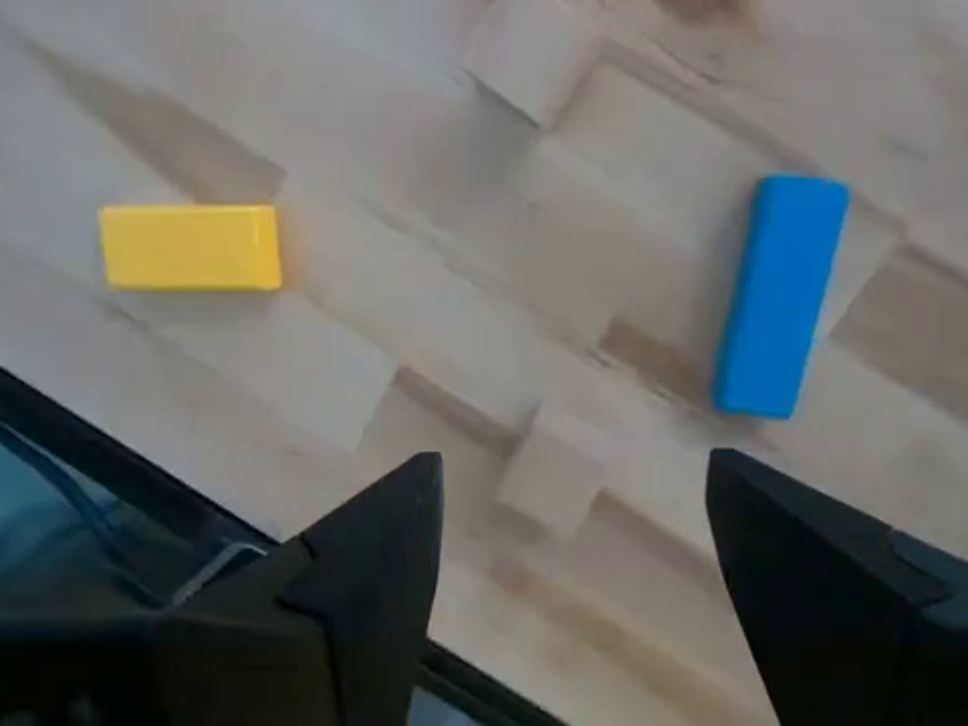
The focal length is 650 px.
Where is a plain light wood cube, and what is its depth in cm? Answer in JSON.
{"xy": [563, 460], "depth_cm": 24.1}
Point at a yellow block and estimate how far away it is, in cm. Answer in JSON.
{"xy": [178, 249], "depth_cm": 23.2}
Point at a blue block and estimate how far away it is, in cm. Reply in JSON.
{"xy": [801, 202], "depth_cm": 20.1}
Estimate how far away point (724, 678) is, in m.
0.250
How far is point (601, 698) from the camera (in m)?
0.260
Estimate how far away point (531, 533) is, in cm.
25.0
